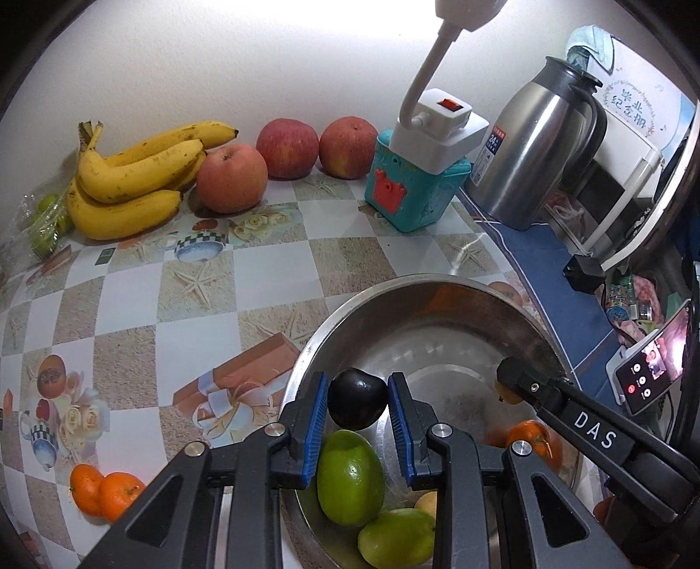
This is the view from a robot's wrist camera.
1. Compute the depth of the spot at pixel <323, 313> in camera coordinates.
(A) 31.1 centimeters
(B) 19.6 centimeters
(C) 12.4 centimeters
(B) 19.6 centimeters
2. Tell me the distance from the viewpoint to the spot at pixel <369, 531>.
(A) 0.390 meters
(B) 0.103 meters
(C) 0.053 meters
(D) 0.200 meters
(B) 0.103 meters
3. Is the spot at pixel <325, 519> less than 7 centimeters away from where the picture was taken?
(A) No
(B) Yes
(A) No
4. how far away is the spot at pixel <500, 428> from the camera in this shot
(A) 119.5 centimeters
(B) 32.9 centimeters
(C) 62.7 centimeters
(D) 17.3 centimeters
(D) 17.3 centimeters
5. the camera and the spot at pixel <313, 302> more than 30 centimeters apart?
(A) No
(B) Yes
(A) No
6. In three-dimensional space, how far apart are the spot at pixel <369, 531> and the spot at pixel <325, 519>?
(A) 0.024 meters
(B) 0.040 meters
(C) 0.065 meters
(A) 0.024 meters
